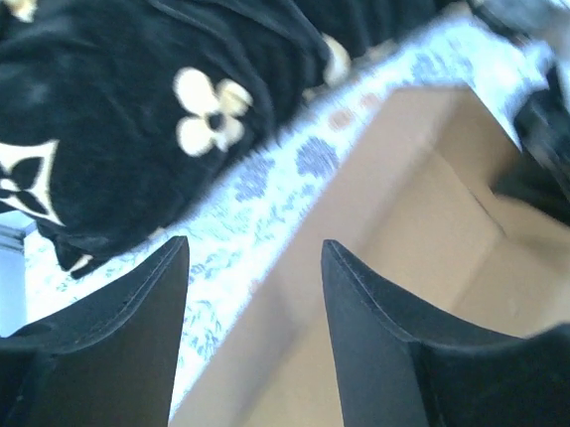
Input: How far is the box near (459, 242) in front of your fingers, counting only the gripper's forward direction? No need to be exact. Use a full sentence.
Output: The box near (459, 242) lies ahead of the gripper tips, along the gripper axis, by 11 cm.
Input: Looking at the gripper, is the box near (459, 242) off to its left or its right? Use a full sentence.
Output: Horizontally, the box near (459, 242) is offset from the gripper to the right.
